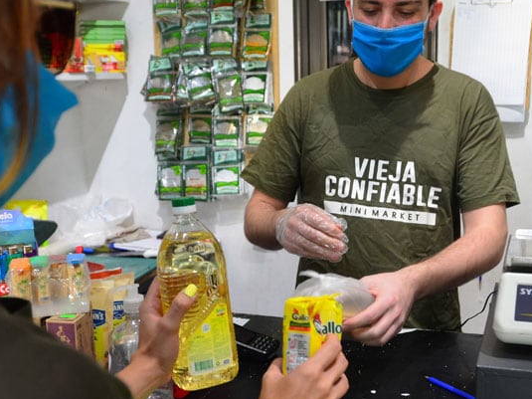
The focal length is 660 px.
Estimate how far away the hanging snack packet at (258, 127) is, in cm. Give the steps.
Edge pixels: (257, 111), (257, 146)
True span ≈ 17.2 cm
Span in the image = 146 - 111 = 35 px
Distance = focal length * true span / span in the image = 660 * 17.2 / 35 = 324.3 cm
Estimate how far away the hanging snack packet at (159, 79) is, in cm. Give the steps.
Edge pixels: (159, 55), (159, 102)
True span ≈ 23.2 cm
Span in the image = 102 - 55 = 47 px
Distance = focal length * true span / span in the image = 660 * 23.2 / 47 = 325.8 cm
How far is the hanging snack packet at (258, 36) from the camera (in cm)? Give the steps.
Edge pixels: (258, 12), (255, 59)
True span ≈ 22.4 cm
Span in the image = sqrt((258 - 255)^2 + (59 - 12)^2) = 47 px
Distance = focal length * true span / span in the image = 660 * 22.4 / 47 = 314.6 cm
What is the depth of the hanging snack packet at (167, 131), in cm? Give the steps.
Edge pixels: (170, 109), (167, 160)
True span ≈ 26.3 cm
Span in the image = sqrt((170 - 167)^2 + (160 - 109)^2) = 51 px
Distance = focal length * true span / span in the image = 660 * 26.3 / 51 = 340.4 cm
